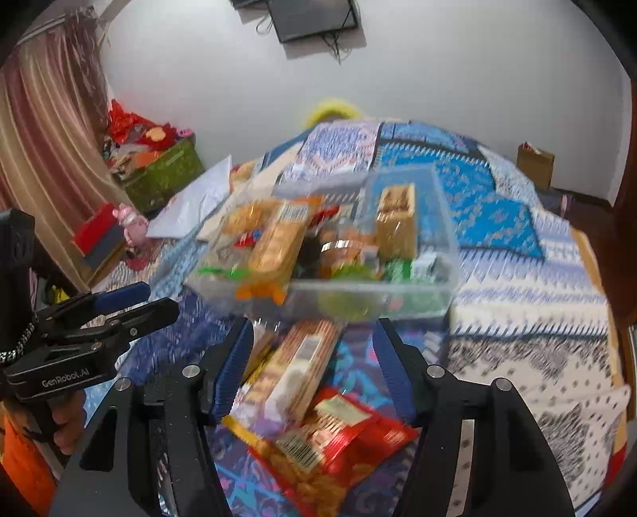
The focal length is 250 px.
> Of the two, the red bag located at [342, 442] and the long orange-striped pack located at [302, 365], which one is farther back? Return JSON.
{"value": "long orange-striped pack"}
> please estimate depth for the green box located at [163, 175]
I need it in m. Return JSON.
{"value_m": 1.241}
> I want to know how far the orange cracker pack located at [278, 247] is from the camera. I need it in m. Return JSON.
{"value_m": 0.187}
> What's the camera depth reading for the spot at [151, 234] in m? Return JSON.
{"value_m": 0.819}
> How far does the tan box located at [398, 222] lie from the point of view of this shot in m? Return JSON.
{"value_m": 0.211}
